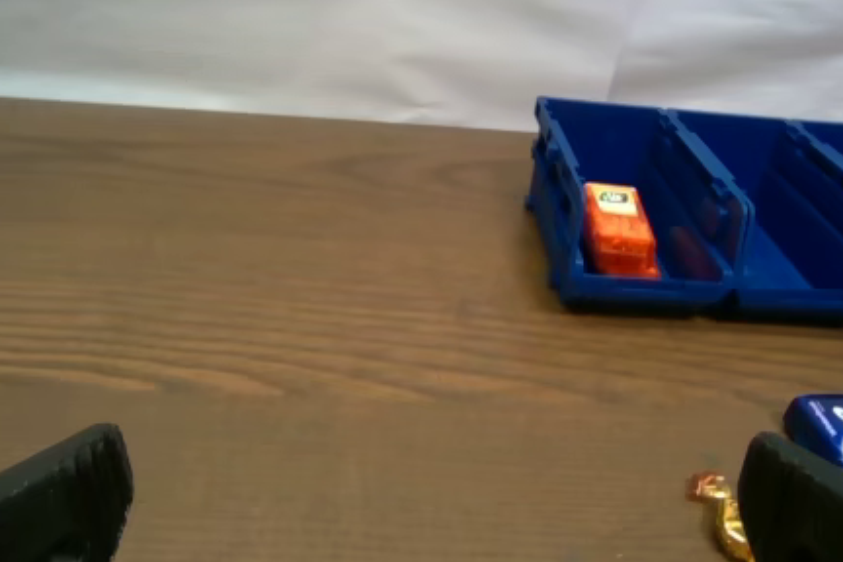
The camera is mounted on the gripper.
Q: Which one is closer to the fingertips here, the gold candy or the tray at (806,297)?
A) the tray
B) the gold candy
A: B
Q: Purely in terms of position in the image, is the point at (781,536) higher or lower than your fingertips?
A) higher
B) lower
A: B
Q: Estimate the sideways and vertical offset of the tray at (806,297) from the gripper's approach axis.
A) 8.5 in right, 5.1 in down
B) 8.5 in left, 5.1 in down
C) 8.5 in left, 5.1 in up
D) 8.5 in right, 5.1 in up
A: A
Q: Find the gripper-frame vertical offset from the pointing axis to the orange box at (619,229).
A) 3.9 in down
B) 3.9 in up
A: A
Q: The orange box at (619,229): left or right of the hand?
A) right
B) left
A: A
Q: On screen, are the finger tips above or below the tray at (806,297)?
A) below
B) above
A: A
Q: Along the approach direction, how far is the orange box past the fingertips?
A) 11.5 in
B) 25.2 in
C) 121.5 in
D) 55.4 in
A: A
